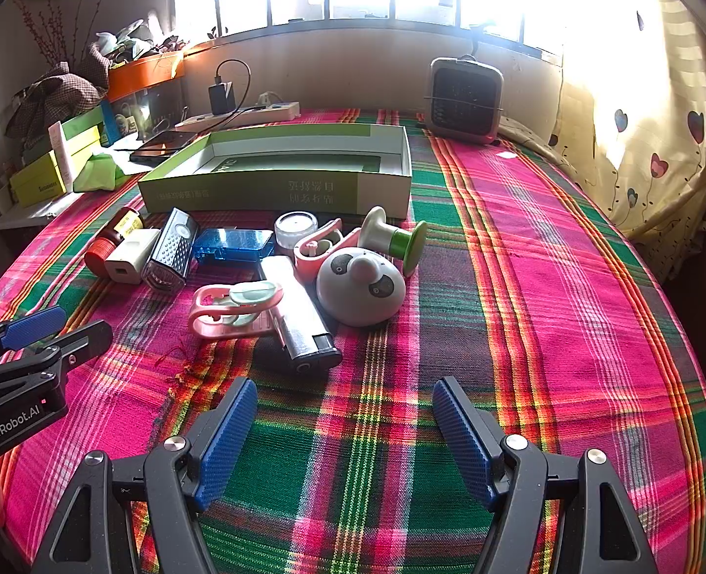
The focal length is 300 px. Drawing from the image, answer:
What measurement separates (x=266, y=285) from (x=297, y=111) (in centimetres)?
51.3

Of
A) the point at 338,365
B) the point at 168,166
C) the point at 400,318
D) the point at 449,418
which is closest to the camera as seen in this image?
the point at 449,418

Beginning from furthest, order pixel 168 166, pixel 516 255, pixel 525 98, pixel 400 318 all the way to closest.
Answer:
1. pixel 525 98
2. pixel 168 166
3. pixel 516 255
4. pixel 400 318

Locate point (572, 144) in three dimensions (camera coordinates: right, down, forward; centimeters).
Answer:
(46.7, -31.1, 46.6)

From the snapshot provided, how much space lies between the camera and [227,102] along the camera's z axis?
1.567 ft

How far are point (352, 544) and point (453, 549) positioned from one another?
3.6 centimetres

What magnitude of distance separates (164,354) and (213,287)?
4.4cm

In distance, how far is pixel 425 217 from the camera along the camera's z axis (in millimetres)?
221

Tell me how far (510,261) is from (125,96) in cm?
79.1

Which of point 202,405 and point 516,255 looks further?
point 516,255

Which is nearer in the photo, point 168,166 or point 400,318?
point 400,318

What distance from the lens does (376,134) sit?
30.6 centimetres

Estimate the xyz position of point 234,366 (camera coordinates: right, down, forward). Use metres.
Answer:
(-0.054, 0.036, 0.127)

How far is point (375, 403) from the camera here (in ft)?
0.380

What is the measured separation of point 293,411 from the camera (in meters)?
0.113

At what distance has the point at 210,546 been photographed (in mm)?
68

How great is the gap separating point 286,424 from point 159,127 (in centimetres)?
78.0

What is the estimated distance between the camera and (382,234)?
0.161 m

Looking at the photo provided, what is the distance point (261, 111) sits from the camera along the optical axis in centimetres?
46.9

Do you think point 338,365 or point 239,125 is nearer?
point 338,365

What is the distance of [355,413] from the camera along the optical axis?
112mm

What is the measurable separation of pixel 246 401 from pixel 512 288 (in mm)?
157

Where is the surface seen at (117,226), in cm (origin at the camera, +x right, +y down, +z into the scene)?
(-17.6, -4.9, 17.4)
